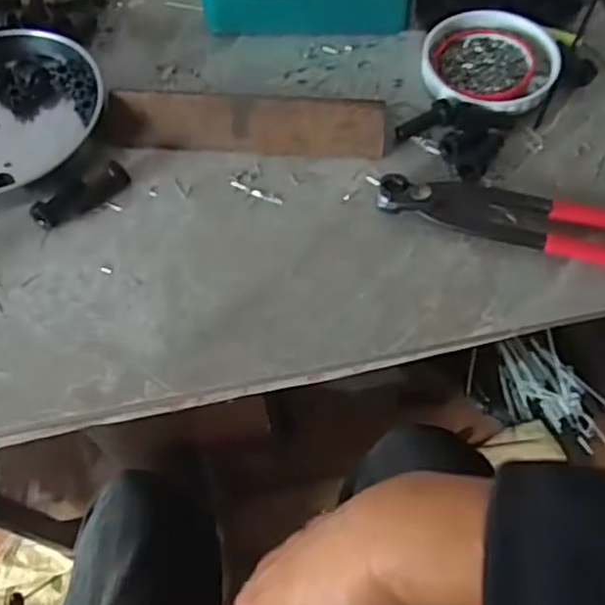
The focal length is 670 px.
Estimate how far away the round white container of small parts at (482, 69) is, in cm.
46.5
